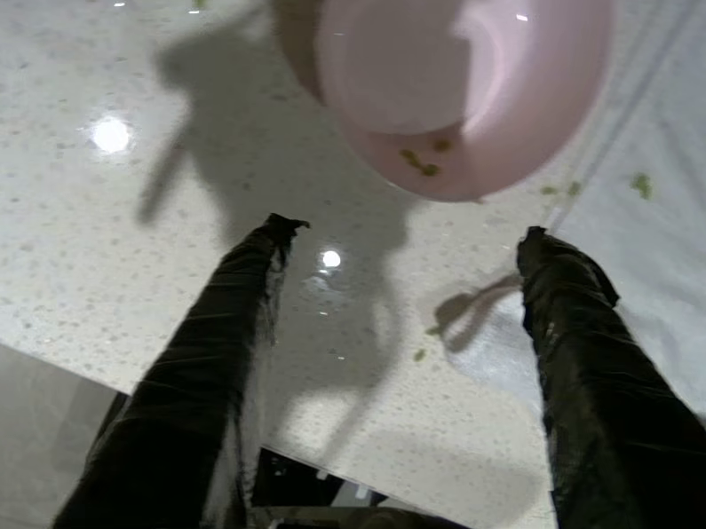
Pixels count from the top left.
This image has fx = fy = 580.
- estimated 3D distance, point (6, 446) to point (74, 282) (centimeters): 115.4
- measured depth of point (6, 446) (centimeters): 116.6
- camera range to point (154, 72) (centimeters): 22.6
- lens-to-point (85, 258) distance (centimeters): 24.3
